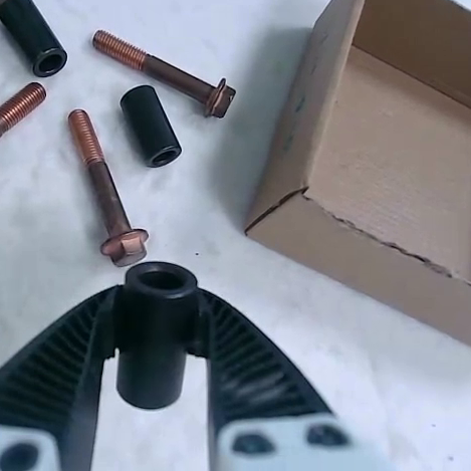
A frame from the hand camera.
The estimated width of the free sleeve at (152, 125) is 1.7 cm.
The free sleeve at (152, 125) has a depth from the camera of 20.3 cm.
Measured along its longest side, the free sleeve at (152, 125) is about 3.7 cm.
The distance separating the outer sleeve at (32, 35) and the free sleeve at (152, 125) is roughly 6.6 cm.
